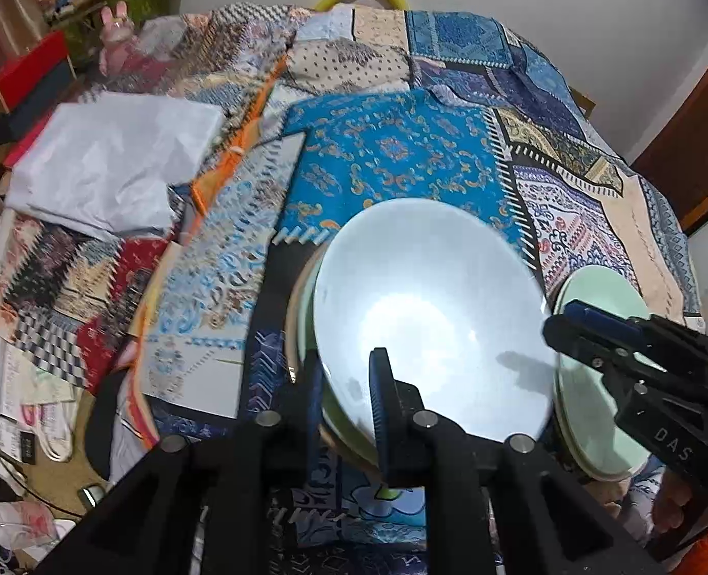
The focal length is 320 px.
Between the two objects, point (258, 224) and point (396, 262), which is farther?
point (258, 224)

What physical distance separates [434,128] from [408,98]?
4.6cm

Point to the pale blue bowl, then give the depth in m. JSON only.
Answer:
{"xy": [430, 307], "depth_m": 0.156}

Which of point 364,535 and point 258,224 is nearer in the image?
point 364,535

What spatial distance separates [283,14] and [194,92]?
394 millimetres

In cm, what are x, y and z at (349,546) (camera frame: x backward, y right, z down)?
(-14.9, -0.2, 16.4)

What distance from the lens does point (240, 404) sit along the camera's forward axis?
163 mm

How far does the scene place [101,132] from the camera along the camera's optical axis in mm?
365

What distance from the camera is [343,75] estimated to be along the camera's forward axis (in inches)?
17.77

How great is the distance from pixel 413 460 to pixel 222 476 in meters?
0.04

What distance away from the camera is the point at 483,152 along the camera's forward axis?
0.30 m

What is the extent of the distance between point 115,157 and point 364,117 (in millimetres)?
421

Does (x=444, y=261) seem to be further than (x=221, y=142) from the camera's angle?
No

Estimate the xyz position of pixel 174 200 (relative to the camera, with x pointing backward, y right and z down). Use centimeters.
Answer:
(-33.4, -22.2, -10.7)

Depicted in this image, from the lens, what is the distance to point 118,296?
0.29m

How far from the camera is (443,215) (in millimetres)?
151

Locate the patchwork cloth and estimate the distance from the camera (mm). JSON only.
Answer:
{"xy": [389, 153], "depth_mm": 270}

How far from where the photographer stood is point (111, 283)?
297mm

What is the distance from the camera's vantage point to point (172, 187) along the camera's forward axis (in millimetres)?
337
